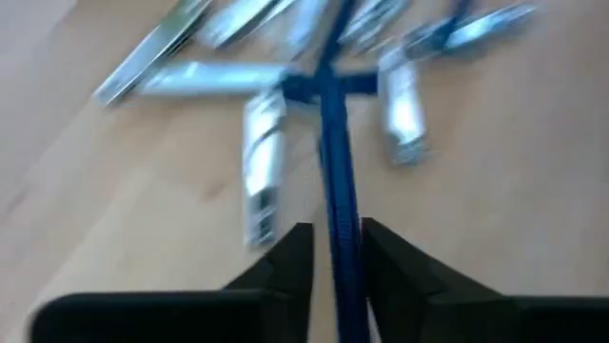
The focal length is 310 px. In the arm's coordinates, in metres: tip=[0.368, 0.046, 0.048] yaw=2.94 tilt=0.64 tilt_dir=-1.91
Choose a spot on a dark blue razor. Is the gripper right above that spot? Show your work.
Dark blue razor: at (335, 162)
Where the gripper would land: (335, 228)
Gap right in the picture ≈ -0.001 m
Gap up in the picture ≈ 0.023 m
Picture right, in the arm's axes = (cos(yaw), sin(yaw)) = (cos(2.94), sin(2.94)) = (-0.980, 0.200)
Picture up, in the arm's axes = (-sin(yaw), cos(yaw)) = (-0.200, -0.980)
Move = gap right × picture right + gap up × picture up = -0.001 × (-0.980, 0.200) + 0.023 × (-0.200, -0.980) = (-0.004, -0.023) m
Target = tip + move = (0.368, 0.046) + (-0.004, -0.023) = (0.364, 0.023) m
Length of the move = √((-0.004)² + (-0.023)²) = 0.023 m
Lined up (within 0.02 m)? 0.023 ≥ 0.02, so no
